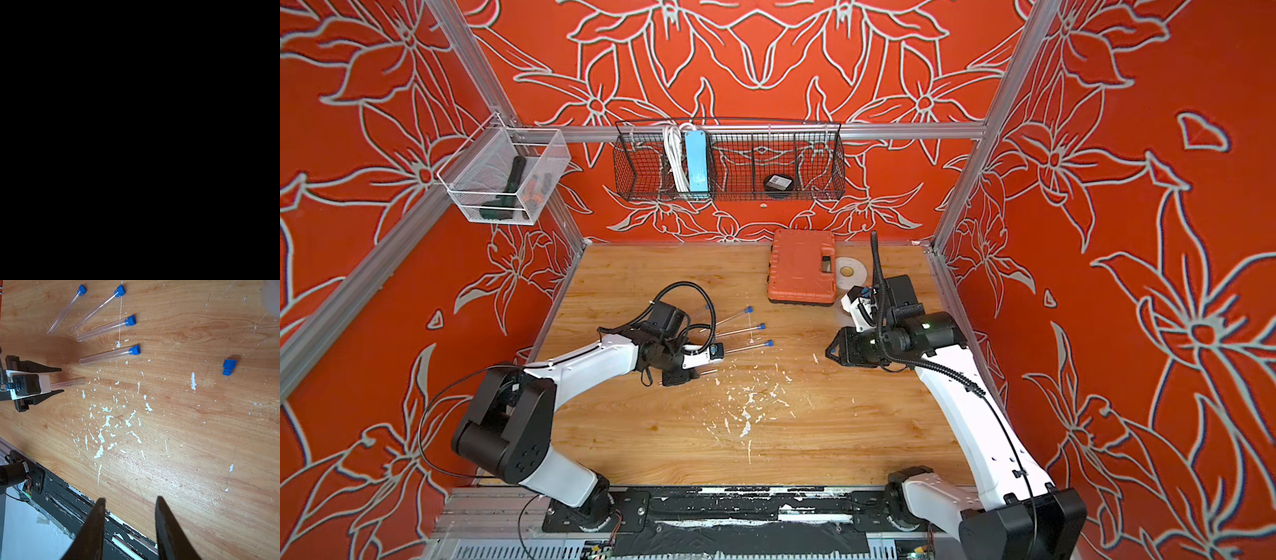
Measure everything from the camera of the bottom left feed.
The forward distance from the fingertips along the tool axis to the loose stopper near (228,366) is 18 cm.
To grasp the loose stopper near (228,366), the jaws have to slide right.
